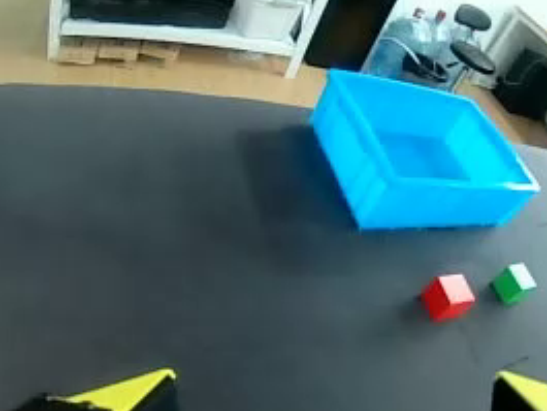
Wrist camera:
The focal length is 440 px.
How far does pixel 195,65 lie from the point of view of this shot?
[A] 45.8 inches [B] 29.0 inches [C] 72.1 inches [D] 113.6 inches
C
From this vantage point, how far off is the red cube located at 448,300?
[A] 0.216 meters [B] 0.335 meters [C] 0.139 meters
B
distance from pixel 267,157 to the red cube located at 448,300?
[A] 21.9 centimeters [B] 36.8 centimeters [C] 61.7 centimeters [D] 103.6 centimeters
A
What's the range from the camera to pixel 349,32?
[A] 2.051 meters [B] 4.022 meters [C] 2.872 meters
A
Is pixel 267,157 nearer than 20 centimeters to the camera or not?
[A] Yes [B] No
B
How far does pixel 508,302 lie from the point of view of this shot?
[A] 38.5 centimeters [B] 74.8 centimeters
A
